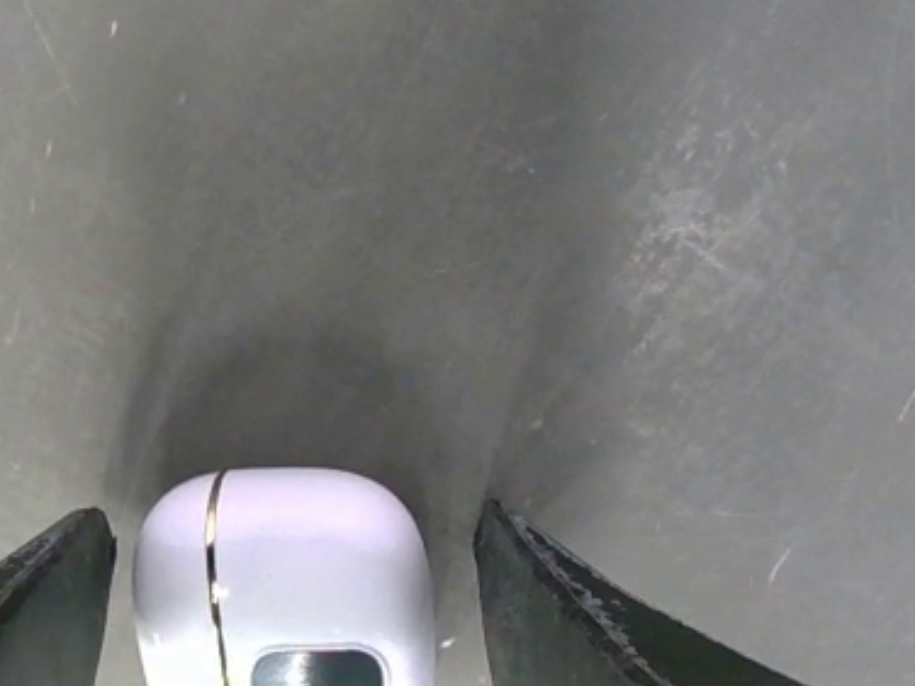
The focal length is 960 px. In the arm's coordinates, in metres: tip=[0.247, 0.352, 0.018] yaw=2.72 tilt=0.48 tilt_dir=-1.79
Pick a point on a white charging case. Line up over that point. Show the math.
White charging case: at (283, 582)
Going straight down, the gripper lands at: (294, 526)
Offset right in the image ~ 0.001 m
Offset up in the image ~ 0.001 m
Image right, in the arm's axes = (cos(yaw), sin(yaw)) = (cos(2.72), sin(2.72)) = (-0.912, 0.409)
Image up, in the arm's axes = (-sin(yaw), cos(yaw)) = (-0.409, -0.912)
Move = offset right * image right + offset up * image up = 0.001 * (-0.912, 0.409) + 0.001 * (-0.409, -0.912) = (-0.001, -0.001) m
Goal = tip + move = (0.247, 0.352) + (-0.001, -0.001) = (0.246, 0.351) m
Distance to move = sqrt((-0.001)**2 + (-0.001)**2) = 0.001 m
Lined up before moving (within 0.02 m)? 0.001 < 0.02, so yes
